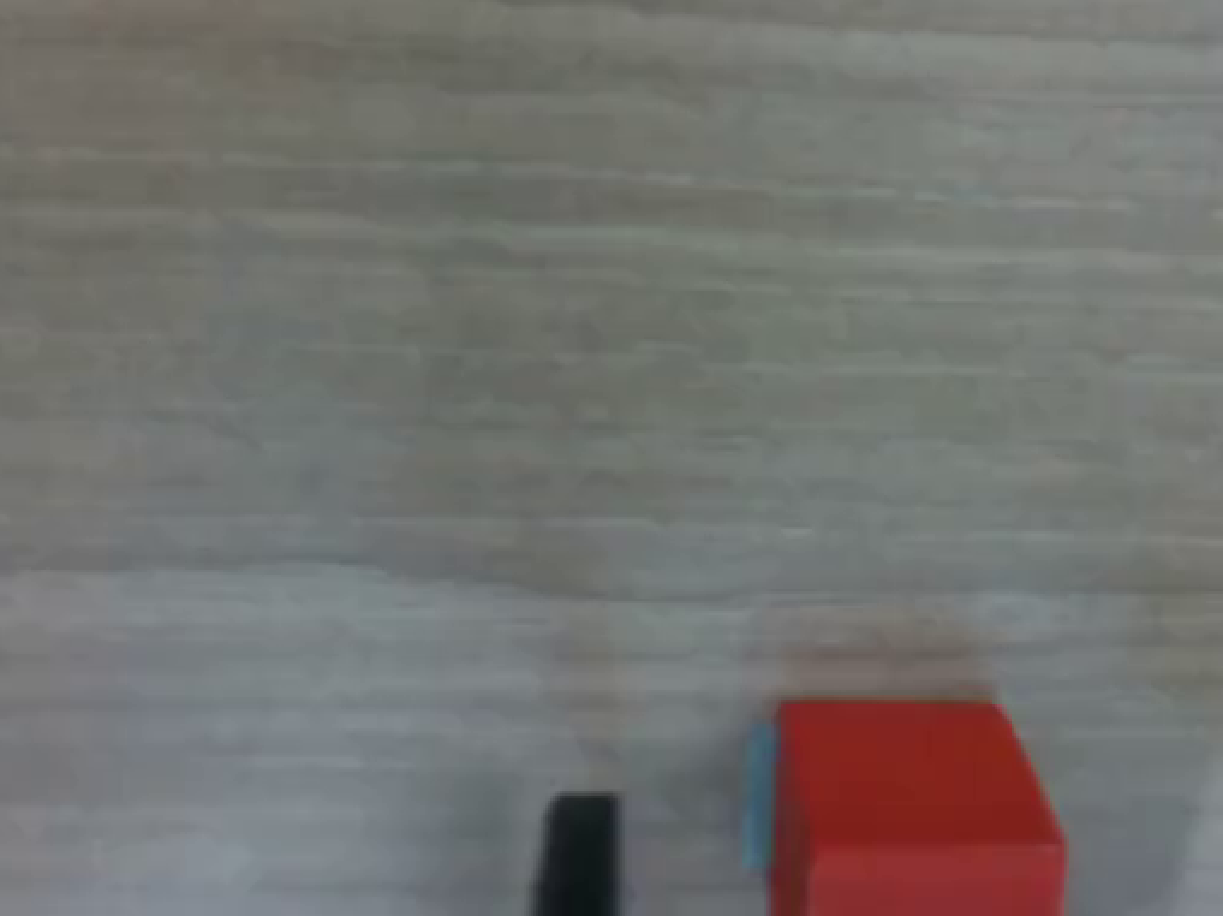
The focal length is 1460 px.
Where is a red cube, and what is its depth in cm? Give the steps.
Pixel: (911, 806)
Edges: (777, 807), (1048, 807)
Apparent size = 1048 − 777 = 271 px
Actual size ≈ 2.8 cm
Depth = focal length × actual size ÷ apparent size = 1460 × 2.8 ÷ 271 = 15.1 cm
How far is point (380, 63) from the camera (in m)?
0.139
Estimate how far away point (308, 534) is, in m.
0.154
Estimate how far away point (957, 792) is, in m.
0.148
